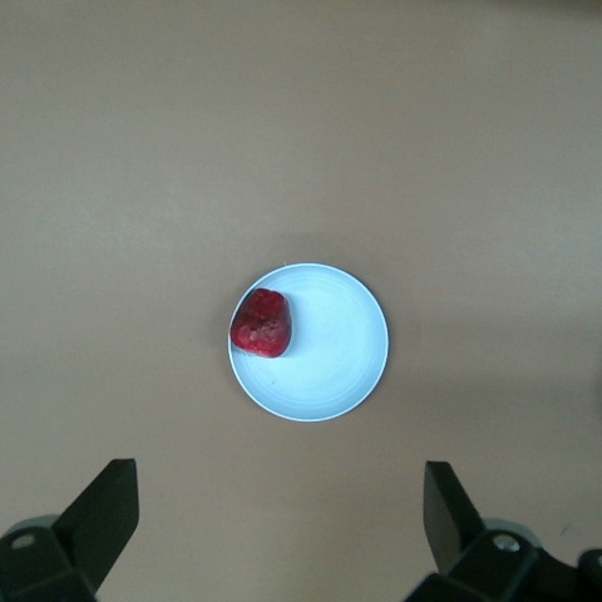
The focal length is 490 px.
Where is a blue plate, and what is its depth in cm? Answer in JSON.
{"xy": [330, 366], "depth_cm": 62.6}
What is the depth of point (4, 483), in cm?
65.3
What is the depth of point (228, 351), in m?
0.635
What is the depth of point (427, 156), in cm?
61.2
